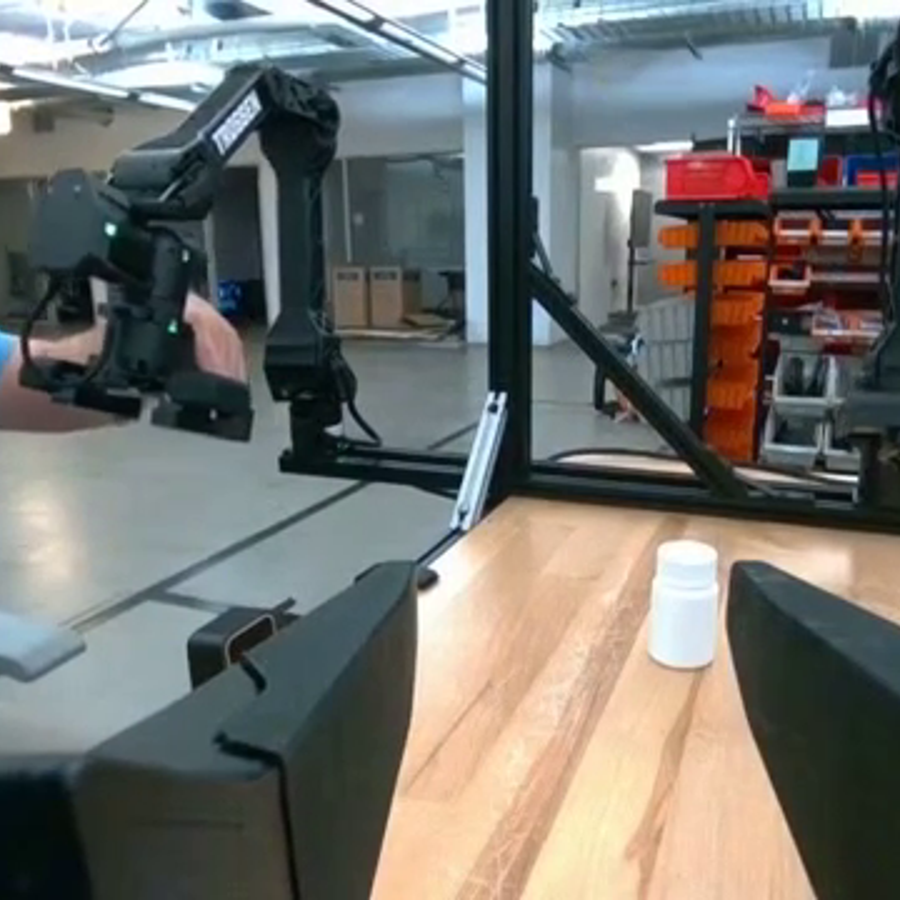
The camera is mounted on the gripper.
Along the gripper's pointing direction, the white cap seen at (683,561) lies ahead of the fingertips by 34 centimeters.
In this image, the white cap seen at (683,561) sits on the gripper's right.
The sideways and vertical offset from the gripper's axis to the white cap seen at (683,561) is 10 centimeters to the right and 17 centimeters down.
